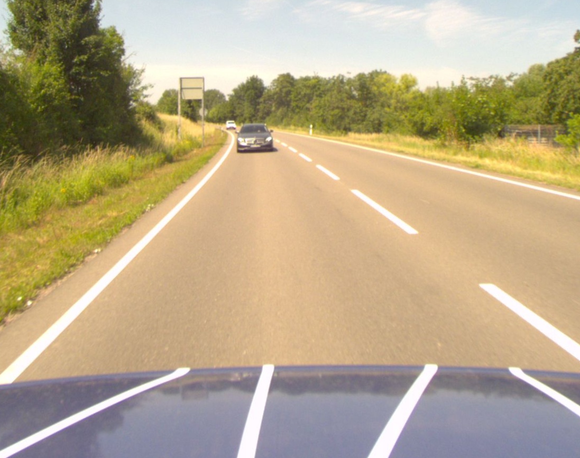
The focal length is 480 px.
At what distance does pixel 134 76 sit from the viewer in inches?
936

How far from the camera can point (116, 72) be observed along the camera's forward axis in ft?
66.0

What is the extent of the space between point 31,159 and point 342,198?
31.2 ft

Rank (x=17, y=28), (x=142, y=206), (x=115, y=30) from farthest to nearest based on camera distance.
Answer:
(x=115, y=30) → (x=17, y=28) → (x=142, y=206)

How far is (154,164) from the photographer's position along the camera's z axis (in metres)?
17.0

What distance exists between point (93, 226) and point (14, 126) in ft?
22.9

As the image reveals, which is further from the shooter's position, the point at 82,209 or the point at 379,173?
the point at 379,173

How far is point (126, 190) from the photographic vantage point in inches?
512

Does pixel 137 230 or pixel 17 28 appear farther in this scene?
pixel 17 28

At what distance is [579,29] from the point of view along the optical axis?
26.2 meters

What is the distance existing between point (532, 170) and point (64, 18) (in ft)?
53.3

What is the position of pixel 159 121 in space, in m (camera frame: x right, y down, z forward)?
(-9.53, -7.71, 33.62)

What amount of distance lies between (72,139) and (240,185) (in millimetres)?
7077

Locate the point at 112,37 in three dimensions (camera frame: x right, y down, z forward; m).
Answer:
(-8.22, -8.69, 20.44)

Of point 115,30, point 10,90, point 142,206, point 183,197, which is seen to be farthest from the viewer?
point 115,30

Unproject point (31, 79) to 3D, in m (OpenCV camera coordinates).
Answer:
(-7.74, -4.39, 13.40)

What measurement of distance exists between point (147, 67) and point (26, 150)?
39.9ft

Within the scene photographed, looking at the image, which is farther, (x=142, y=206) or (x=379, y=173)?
(x=379, y=173)

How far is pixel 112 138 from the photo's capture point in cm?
1890

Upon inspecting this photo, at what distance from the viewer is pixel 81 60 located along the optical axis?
51.2 feet

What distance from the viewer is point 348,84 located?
66381mm

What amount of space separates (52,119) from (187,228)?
31.5 ft

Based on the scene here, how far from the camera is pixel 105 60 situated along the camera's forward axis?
64.3 feet
